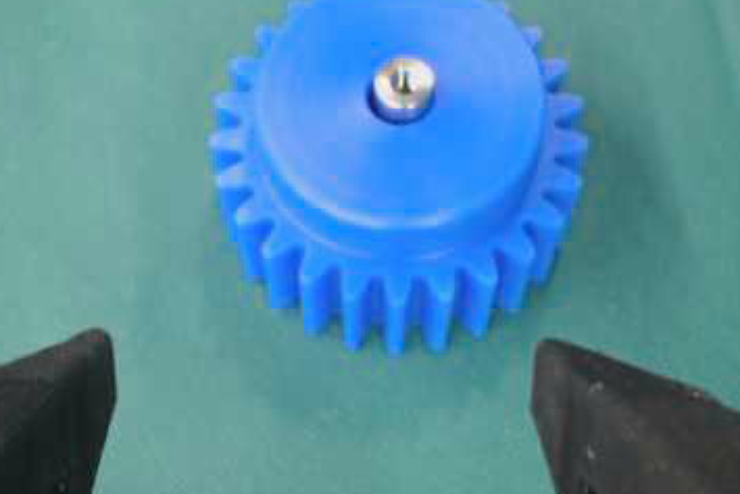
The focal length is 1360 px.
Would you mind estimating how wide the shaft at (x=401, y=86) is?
about 12 mm
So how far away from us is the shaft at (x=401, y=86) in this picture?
about 269 mm
